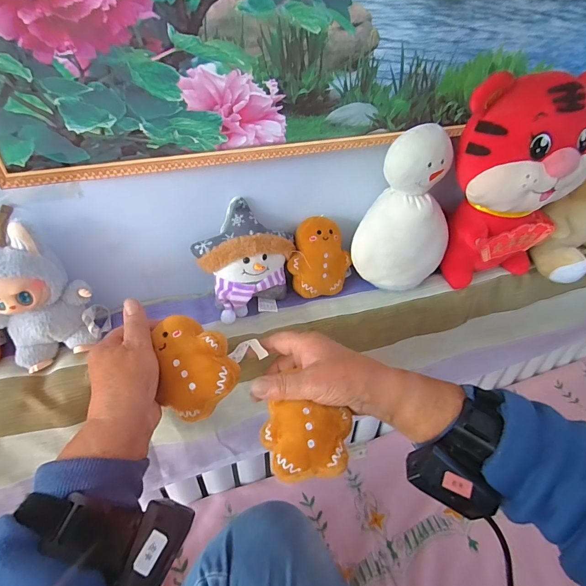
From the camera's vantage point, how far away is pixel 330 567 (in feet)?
1.572

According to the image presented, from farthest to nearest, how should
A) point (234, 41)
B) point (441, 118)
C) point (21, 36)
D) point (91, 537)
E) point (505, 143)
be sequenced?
point (441, 118)
point (505, 143)
point (234, 41)
point (21, 36)
point (91, 537)

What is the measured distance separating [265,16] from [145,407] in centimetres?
35.7

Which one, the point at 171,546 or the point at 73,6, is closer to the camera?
the point at 171,546

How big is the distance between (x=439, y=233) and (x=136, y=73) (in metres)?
0.377

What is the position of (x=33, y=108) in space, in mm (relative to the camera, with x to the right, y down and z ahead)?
(-223, -158, 314)

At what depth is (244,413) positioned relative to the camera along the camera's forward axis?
1.603ft

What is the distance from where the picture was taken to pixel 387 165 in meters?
0.418

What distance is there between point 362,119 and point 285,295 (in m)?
0.231

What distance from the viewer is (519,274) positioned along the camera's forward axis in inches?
21.28

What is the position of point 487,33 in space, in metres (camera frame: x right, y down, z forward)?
(0.218, -0.291, 0.411)

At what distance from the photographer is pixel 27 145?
12.92 inches

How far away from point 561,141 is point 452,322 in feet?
0.853

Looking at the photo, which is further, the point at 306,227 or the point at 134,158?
the point at 306,227

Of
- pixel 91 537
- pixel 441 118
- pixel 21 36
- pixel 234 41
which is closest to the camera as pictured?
pixel 91 537

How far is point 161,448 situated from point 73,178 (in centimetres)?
33.8

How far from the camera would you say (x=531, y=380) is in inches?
32.92

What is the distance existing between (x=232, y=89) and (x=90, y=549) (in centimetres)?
39.1

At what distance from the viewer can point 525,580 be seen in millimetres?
551

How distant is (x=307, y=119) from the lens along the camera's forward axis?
40.3 cm

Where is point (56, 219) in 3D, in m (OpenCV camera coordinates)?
(-0.240, -0.075, 0.370)

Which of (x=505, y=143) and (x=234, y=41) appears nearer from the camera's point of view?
(x=234, y=41)

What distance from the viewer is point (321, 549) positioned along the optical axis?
19.23 inches
